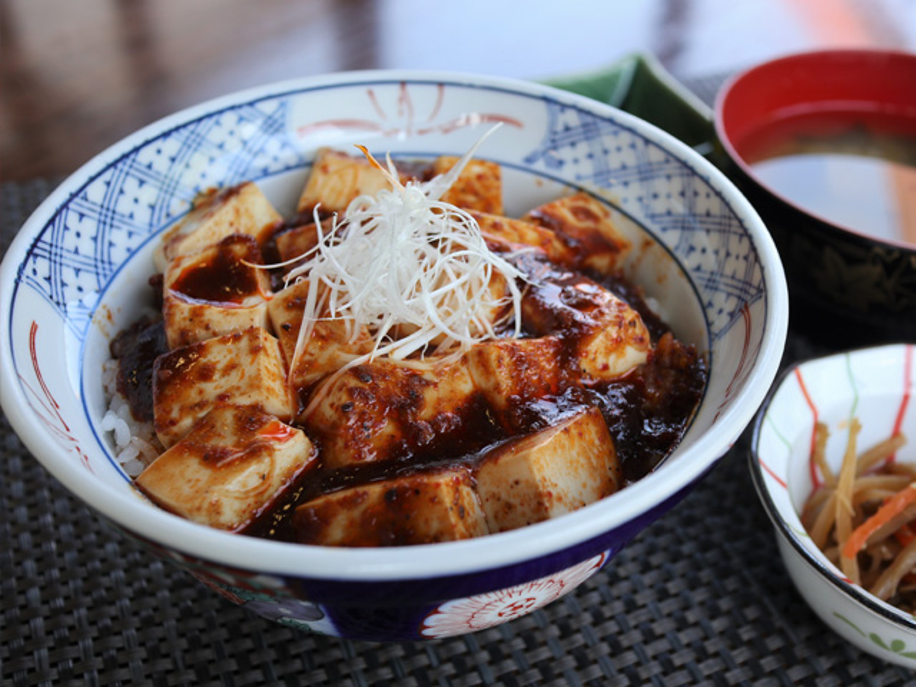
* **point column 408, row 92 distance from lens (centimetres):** 32.1
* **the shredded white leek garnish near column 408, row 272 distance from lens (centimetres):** 27.5
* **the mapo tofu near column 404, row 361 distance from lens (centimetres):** 26.5
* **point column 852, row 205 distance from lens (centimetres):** 35.2
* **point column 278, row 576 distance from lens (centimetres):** 20.8
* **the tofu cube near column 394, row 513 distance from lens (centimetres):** 23.4
